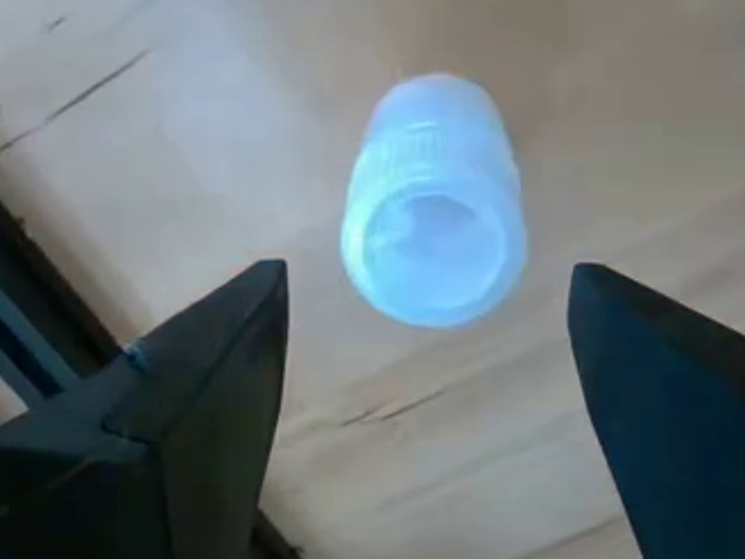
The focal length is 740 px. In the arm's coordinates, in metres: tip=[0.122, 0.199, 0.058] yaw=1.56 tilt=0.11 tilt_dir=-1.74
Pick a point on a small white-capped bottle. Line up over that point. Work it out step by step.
Small white-capped bottle: at (431, 200)
Where the gripper would land: (445, 264)
Error right in the picture ≈ -0.003 m
Error up in the picture ≈ 0.009 m
Picture right, in the arm's axes = (cos(yaw), sin(yaw)) = (cos(1.56), sin(1.56)) = (0.011, 1.000)
Picture up, in the arm's axes = (-sin(yaw), cos(yaw)) = (-1.000, 0.011)
Move = error right · picture right + error up · picture up = -0.003 · (0.011, 1.000) + 0.009 · (-1.000, 0.011) = (-0.009, -0.003) m
New position = tip + move = (0.122, 0.199) + (-0.009, -0.003) = (0.113, 0.196) m
Distance to move = √((-0.009)² + (-0.003)²) = 0.009 m
Lined up before moving (within 0.02 m)? 0.009 < 0.02, so yes
